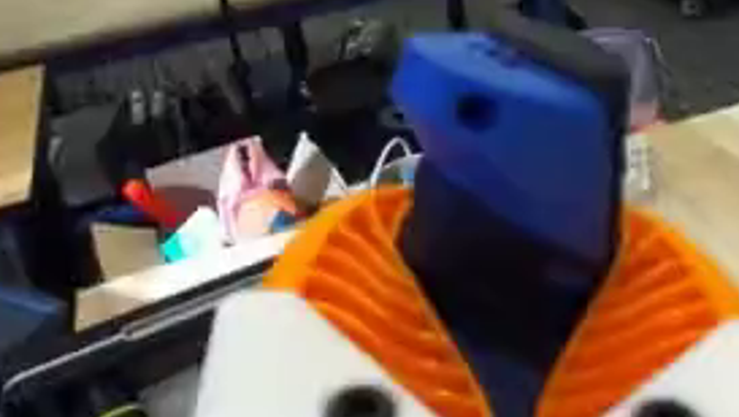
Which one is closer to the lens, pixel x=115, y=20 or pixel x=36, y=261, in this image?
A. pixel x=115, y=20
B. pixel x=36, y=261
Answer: B.
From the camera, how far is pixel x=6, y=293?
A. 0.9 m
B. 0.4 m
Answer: A.
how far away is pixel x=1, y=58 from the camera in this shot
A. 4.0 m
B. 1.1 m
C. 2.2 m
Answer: C.
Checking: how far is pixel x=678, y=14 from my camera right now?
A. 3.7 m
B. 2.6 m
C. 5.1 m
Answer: A.
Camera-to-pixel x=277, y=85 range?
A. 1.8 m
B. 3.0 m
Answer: B.
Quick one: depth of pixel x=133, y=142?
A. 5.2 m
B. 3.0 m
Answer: B.
